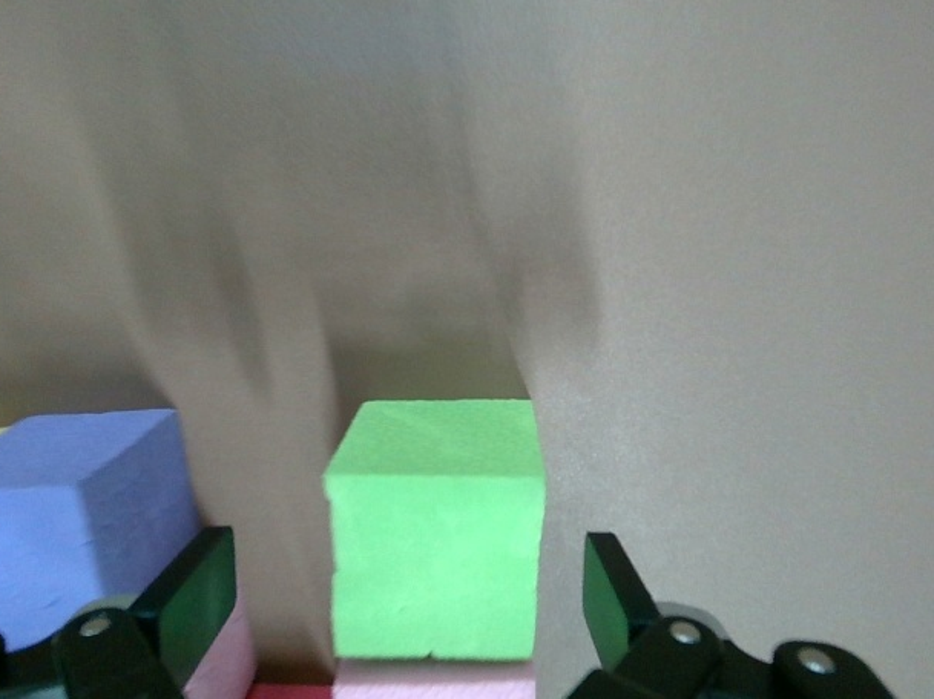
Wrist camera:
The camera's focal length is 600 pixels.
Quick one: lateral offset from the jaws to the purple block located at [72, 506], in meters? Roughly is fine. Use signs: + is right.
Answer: -0.10
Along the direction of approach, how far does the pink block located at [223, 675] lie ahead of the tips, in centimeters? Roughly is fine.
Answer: 5
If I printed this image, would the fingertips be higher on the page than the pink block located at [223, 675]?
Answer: yes
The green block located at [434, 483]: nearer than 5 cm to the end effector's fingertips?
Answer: yes
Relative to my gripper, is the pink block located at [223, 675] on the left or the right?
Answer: left
